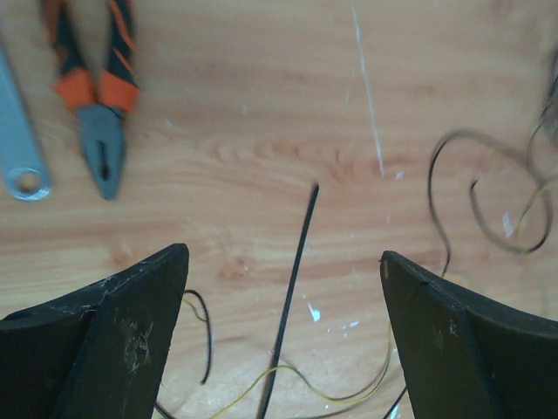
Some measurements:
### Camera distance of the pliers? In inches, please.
9.6

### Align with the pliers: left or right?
left

